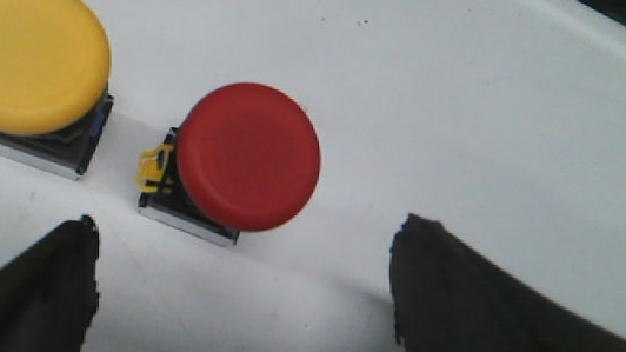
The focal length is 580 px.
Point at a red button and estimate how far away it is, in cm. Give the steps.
Position in the image: (247, 148)
Endpoints: (248, 84), (248, 230)
Size in pixels = 230 - 84 = 146 px
True size ~ 3.8 cm
Depth = focal length * true size / size in pixels = 580 * 3.8 / 146 = 15.1 cm
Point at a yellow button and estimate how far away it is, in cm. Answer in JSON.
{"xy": [26, 46], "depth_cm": 13.9}
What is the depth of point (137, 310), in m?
0.200
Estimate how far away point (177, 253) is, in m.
0.209
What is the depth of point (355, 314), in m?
0.220
